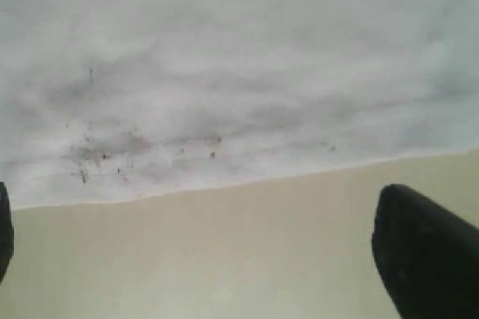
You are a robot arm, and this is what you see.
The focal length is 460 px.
(1) At what distance from the camera does the hem located at (204,186) appear?
Solution: 17.4 centimetres.
(2) lateral offset of the hem located at (204,186) from the gripper fingers?
Solution: Right by 0.5 centimetres.
